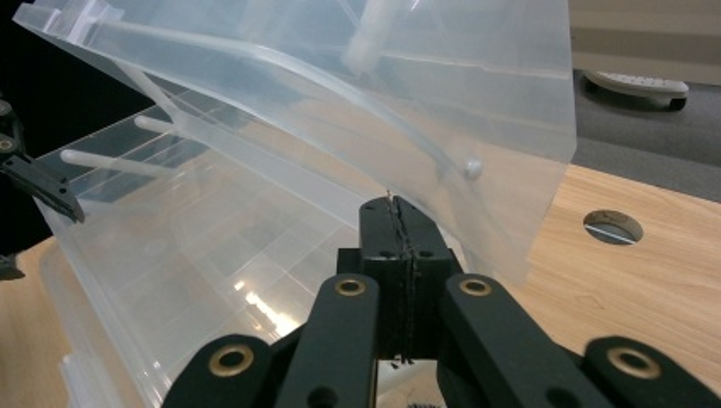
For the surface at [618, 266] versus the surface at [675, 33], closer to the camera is the surface at [618, 266].
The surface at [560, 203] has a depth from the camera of 39.4 cm.
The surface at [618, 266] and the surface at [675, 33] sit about 109.7 cm from each other.
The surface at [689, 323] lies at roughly 27.7 cm from the camera.
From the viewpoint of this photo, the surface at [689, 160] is 128.1 cm away.
